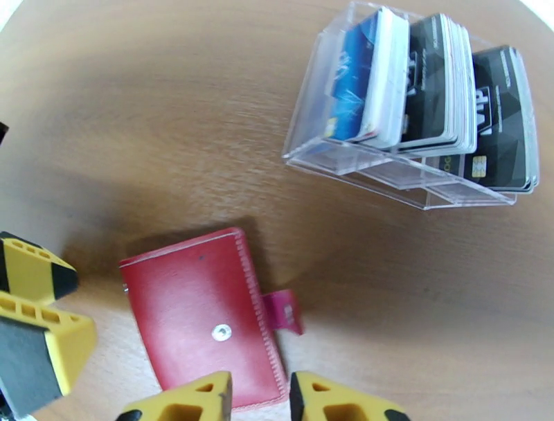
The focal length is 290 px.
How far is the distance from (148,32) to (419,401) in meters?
0.36

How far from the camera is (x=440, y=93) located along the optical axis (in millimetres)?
104

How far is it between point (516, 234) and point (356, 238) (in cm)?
14.1

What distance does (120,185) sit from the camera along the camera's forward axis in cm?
17.6

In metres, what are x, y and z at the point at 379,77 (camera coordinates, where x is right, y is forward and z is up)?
(0.049, 0.114, 0.069)

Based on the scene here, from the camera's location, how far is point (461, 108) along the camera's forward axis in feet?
0.33

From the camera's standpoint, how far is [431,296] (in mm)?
163

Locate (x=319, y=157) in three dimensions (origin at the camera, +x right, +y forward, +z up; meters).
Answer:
(0.026, 0.158, 0.039)

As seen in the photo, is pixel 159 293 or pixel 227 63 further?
pixel 227 63

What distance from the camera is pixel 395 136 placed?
11.4 cm

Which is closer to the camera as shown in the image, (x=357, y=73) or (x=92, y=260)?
(x=357, y=73)

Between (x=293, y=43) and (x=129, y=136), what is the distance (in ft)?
0.44

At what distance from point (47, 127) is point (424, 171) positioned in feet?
0.94

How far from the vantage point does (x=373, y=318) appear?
0.16 meters

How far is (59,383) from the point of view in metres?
0.09

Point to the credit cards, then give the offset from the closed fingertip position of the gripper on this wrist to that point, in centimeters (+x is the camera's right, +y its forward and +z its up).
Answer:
(416, 83), offset (6.9, 2.7, 12.1)

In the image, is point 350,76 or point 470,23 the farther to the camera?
point 470,23

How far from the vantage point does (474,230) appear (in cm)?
16.4
